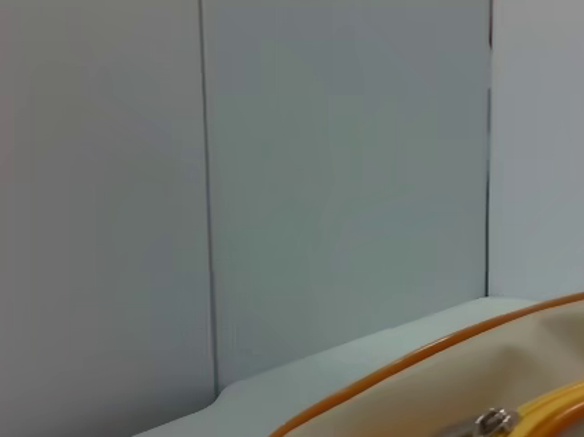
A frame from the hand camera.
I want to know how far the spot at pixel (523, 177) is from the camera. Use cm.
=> That's 85.1 centimeters.
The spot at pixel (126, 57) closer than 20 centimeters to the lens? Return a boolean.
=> false
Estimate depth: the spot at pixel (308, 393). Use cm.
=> That's 57.3 centimeters.
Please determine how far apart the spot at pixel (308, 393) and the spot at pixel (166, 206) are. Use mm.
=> approx 163 millimeters
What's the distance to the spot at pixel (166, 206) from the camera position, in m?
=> Maybe 0.532 meters.
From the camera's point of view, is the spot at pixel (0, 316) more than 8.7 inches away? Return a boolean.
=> true
